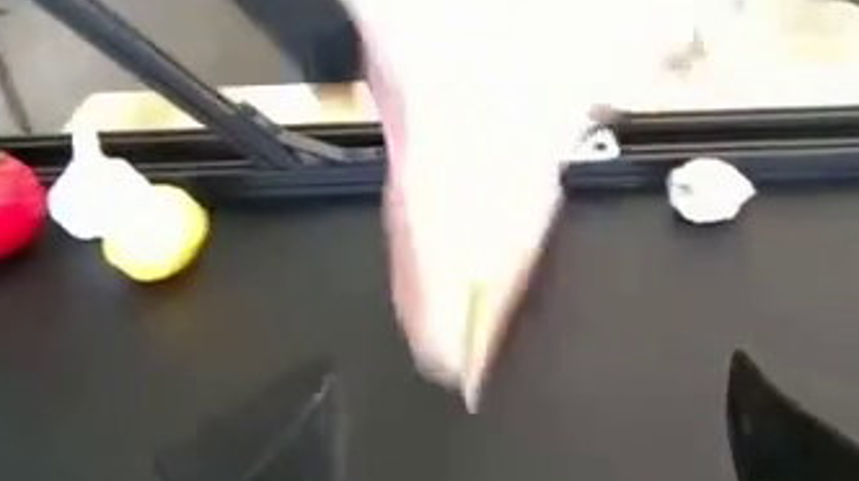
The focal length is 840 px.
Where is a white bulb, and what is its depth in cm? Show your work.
Position in the image: (712, 190)
Endpoints: (683, 167), (732, 216)
Size in the image = sqrt((732 - 683)**2 + (216 - 167)**2) = 69 px
Actual size ~ 4.4 cm
Depth = focal length * actual size / size in the image = 840 * 4.4 / 69 = 53.6 cm
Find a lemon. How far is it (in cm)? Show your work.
Position in the image: (153, 244)
Endpoints: (123, 272), (196, 199)
Size in the image = sqrt((196 - 123)**2 + (272 - 199)**2) = 103 px
Actual size ~ 6.1 cm
Depth = focal length * actual size / size in the image = 840 * 6.1 / 103 = 49.7 cm
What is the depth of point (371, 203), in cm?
56.6
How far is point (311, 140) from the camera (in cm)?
57.4
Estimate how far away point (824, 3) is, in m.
3.141
